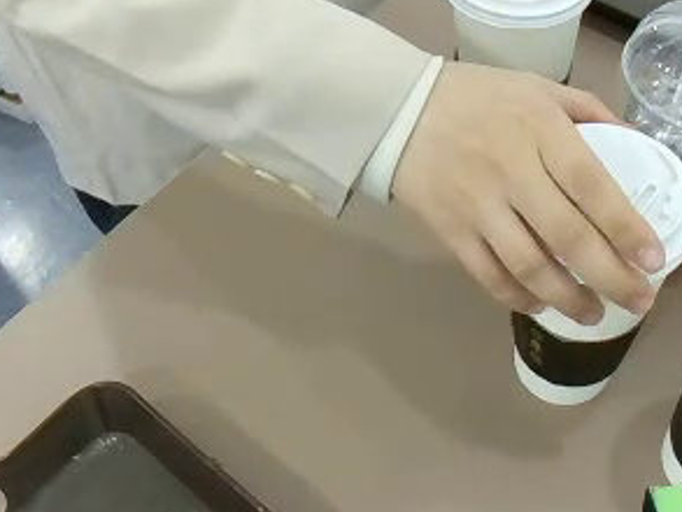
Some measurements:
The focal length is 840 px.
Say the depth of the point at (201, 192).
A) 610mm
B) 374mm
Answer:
A)
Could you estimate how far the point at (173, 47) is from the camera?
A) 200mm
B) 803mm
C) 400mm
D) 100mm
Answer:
C)
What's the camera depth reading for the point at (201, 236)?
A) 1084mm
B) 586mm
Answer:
B)
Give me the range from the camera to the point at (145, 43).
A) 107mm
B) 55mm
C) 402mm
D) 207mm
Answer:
C)
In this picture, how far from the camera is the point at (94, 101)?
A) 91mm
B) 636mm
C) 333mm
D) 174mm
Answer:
B)
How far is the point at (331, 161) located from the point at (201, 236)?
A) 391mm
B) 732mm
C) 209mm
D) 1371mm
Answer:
C)
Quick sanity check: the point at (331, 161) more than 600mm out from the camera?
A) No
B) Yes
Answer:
A)
